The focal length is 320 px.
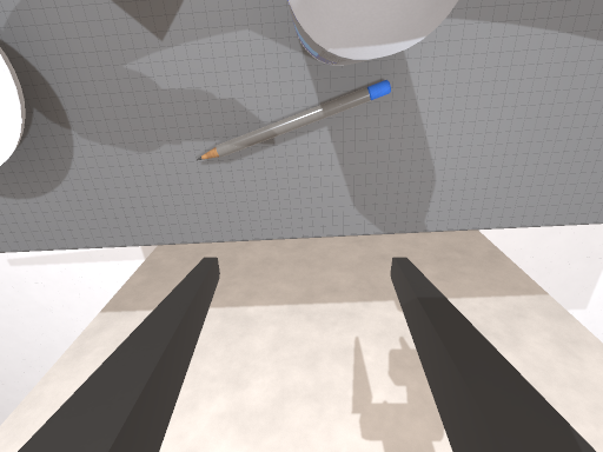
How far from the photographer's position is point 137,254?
1.075 meters

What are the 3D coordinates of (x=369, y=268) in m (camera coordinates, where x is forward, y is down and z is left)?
(0.838, 0.114, -0.180)

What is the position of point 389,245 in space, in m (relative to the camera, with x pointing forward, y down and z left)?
(0.943, 0.058, -0.263)

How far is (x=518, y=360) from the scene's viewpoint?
21.78 inches

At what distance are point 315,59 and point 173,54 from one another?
0.095 m

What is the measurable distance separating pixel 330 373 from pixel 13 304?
128.8cm

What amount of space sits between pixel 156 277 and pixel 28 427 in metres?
0.410

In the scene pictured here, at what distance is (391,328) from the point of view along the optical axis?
0.640 metres

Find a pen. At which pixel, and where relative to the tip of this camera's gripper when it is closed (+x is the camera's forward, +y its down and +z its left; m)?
(299, 120), offset (0.108, -0.088, 0.002)

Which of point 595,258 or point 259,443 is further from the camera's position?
point 595,258

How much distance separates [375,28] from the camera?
0.094 metres

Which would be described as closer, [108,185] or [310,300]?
[108,185]

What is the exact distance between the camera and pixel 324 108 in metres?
0.217

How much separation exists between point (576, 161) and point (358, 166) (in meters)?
0.165

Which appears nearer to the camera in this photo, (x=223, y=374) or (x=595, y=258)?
(x=223, y=374)

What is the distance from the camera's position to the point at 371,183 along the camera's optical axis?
0.817ft

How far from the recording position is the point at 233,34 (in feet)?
0.678

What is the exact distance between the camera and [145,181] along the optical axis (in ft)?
0.825
